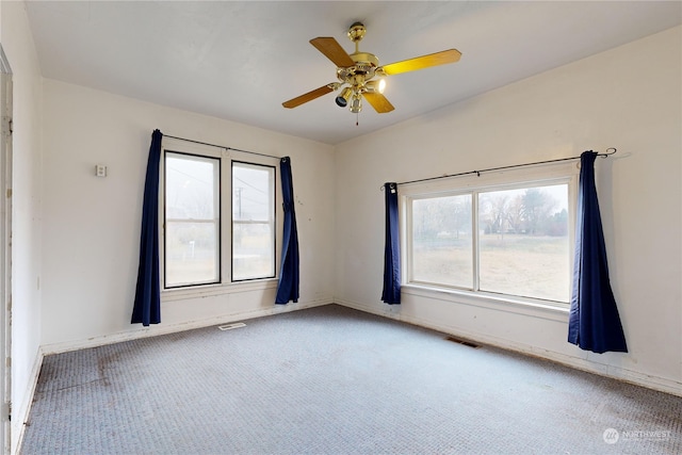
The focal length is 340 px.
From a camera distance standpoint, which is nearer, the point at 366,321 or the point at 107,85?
the point at 107,85

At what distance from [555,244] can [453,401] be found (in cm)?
181

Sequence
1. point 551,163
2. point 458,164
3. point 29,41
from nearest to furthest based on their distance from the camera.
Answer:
point 29,41
point 551,163
point 458,164

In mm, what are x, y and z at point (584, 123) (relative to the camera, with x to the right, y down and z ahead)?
(2098, -900, 2900)

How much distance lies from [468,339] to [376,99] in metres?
2.67

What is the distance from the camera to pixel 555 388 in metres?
2.54

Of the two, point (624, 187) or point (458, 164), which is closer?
point (624, 187)

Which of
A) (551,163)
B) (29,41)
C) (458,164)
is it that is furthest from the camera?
(458,164)

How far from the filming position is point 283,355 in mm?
3227

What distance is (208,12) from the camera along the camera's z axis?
7.36ft

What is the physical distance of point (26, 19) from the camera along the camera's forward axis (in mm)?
2270

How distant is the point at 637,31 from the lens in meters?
2.51

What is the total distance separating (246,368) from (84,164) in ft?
8.57

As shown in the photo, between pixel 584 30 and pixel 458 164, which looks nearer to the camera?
pixel 584 30

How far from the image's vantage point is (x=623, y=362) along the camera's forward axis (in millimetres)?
2684

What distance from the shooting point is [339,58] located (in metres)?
2.15

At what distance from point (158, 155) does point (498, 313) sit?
3998 mm

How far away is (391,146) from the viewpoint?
458cm

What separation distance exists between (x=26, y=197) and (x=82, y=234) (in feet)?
3.48

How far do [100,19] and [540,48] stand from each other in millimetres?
3302

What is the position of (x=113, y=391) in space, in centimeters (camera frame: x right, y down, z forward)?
(-168, 121, 248)

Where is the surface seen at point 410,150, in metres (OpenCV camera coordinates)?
(0.90, -0.99, 4.33)

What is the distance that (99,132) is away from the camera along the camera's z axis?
11.5 feet
